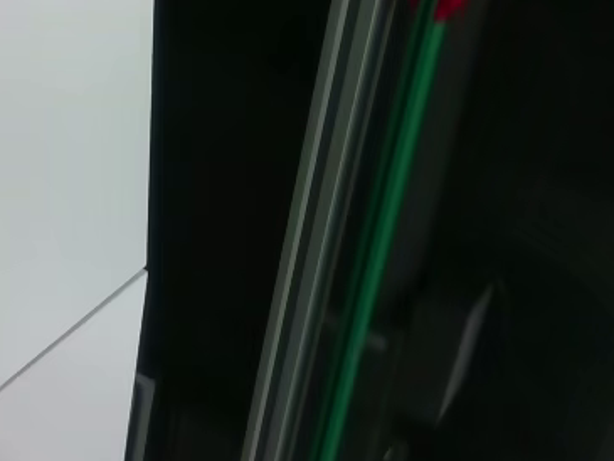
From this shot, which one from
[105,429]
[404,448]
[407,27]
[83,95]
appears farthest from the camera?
[404,448]

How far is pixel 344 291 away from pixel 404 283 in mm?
164

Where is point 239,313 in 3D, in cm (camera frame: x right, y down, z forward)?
(-17.0, 21.1, 258.7)

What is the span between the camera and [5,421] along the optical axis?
0.83 metres

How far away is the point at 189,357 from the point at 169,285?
0.22m

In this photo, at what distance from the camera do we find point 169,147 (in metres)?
2.46

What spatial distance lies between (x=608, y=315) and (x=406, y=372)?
0.54 m

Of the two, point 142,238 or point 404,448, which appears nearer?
point 142,238

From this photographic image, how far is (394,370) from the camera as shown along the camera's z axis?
2.69 meters

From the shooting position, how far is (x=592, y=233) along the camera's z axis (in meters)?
2.31

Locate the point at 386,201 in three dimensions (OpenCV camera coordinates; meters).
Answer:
(0.173, -0.065, 2.259)

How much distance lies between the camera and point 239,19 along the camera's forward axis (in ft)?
7.31

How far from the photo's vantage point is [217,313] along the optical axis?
261.8 centimetres

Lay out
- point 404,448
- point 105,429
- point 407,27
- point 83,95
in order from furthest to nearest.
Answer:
point 404,448, point 407,27, point 105,429, point 83,95

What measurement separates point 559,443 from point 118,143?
77.69 inches

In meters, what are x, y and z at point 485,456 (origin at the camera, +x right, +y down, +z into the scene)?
(0.451, 0.576, 2.687)

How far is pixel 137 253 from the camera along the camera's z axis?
95.3cm

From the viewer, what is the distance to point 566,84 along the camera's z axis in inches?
85.42

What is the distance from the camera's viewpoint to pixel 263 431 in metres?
2.60

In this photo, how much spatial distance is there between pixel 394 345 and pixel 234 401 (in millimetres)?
452

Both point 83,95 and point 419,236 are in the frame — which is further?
point 419,236

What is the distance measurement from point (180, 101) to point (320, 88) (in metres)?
0.41

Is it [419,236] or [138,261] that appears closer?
[138,261]
